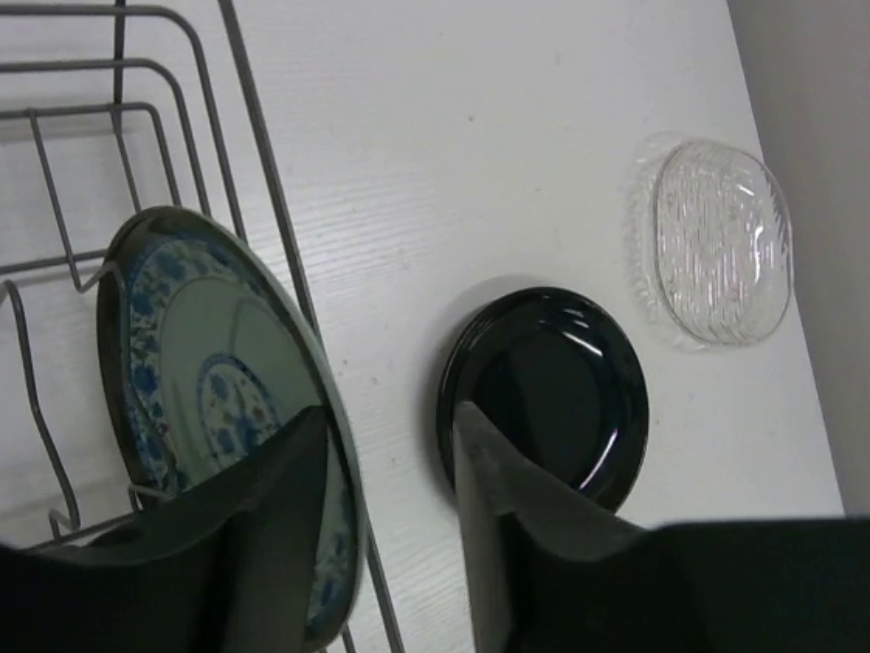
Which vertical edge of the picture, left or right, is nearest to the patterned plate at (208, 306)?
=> left
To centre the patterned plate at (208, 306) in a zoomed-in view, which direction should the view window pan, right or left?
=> left
